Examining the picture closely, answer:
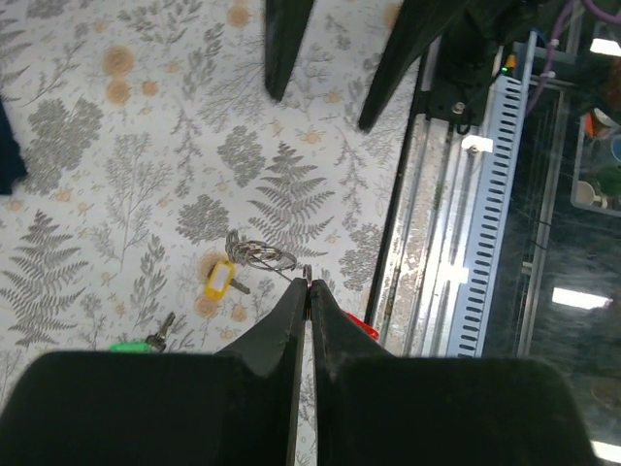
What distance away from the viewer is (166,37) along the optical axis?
469 mm

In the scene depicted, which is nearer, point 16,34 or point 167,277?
point 167,277

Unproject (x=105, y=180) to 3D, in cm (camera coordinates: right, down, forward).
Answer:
(-24.8, -6.9, 44.7)

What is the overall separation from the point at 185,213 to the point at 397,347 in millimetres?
291

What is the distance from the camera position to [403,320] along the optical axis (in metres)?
0.433

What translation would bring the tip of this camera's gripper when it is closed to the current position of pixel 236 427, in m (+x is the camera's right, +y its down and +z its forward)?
(-0.004, 0.001, -0.110)

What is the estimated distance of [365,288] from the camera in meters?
0.437

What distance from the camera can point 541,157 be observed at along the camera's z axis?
458mm

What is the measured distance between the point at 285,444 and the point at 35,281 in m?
0.482

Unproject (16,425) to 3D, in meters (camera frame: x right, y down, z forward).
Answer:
(-0.024, 0.016, 0.031)

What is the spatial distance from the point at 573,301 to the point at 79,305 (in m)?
0.577

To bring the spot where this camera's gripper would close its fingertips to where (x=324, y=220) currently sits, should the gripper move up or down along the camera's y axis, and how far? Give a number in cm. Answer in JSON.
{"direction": "up", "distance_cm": 3.9}

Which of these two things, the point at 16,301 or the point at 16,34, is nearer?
the point at 16,301

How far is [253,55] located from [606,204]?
18.48 inches

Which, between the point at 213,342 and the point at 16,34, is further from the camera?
the point at 16,34

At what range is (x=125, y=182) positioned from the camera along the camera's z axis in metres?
0.447

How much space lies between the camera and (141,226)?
44.2cm

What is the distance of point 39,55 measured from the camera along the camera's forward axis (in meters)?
0.464

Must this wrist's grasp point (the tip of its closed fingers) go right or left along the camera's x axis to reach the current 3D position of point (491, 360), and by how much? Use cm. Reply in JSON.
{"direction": "right", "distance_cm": 2.0}

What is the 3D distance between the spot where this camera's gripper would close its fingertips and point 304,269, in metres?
0.273

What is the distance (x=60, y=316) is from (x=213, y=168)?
24.5cm

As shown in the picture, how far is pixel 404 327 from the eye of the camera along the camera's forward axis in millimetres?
432

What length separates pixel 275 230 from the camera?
0.443 meters

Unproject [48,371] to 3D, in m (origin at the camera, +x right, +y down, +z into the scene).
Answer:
(-0.024, 0.012, 0.034)

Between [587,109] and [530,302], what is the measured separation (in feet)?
0.819
